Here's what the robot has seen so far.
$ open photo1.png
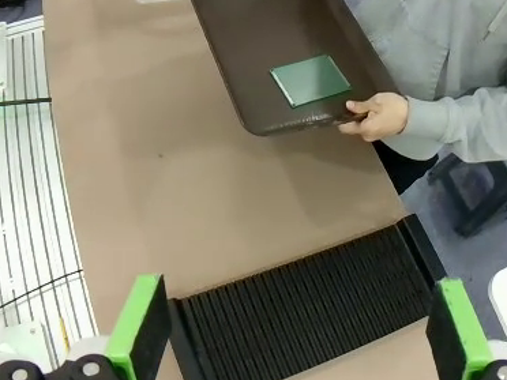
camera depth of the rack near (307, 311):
30.9 in
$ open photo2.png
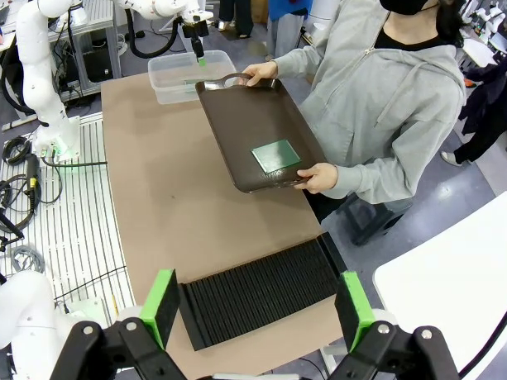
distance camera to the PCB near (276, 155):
31.3 in
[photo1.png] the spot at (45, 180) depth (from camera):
39.4 in
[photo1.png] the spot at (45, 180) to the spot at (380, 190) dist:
27.7 in
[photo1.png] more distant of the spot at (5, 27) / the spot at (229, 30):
The spot at (5, 27)
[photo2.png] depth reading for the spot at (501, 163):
110.8 in
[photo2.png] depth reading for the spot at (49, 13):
23.2 in
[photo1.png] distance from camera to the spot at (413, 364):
30.4 in
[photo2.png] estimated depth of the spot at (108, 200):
38.5 in
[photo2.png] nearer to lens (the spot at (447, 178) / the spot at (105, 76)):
The spot at (105, 76)
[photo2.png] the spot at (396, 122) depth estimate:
26.8 in
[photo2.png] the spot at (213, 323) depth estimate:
27.6 in
